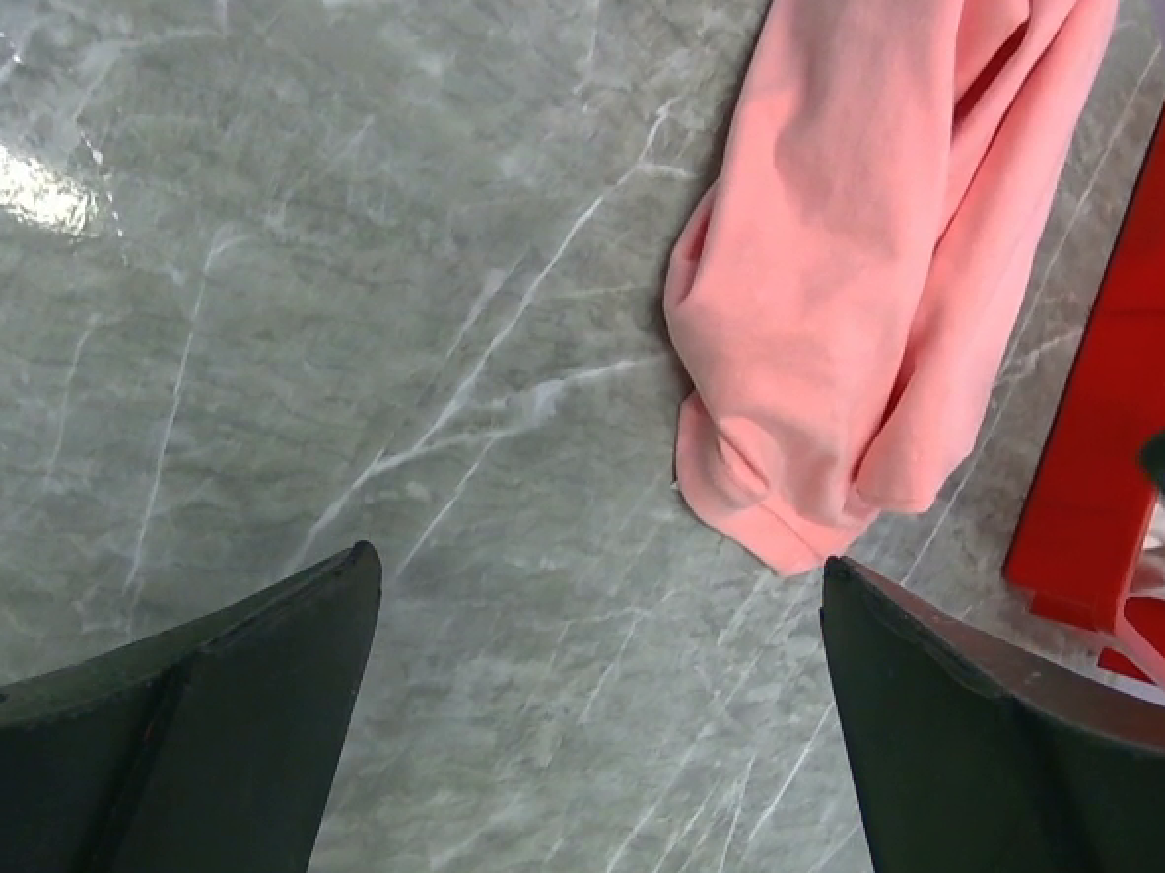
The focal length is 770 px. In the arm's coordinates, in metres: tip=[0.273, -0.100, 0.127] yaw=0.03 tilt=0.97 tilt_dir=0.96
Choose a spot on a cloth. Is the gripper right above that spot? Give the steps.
Cloth: pixel (852, 265)
Going straight down, the gripper lands at: (361, 487)
Gap right in the image ≈ 0.147 m
Gap up in the image ≈ 0.073 m
Image right, in the arm's axes = (cos(yaw), sin(yaw)) = (cos(0.03), sin(0.03)) = (1.000, 0.030)
Image up, in the arm's axes = (-sin(yaw), cos(yaw)) = (-0.030, 1.000)
Move = gap right × image right + gap up × image up = 0.147 × (1.000, 0.030) + 0.073 × (-0.030, 1.000) = (0.145, 0.077) m
Target = tip + move = (0.273, -0.100) + (0.145, 0.077) = (0.418, -0.023) m
Length of the move = √(0.145² + 0.077²) = 0.164 m
Lined up (within 0.02 m)? 0.164 ≥ 0.02, so no
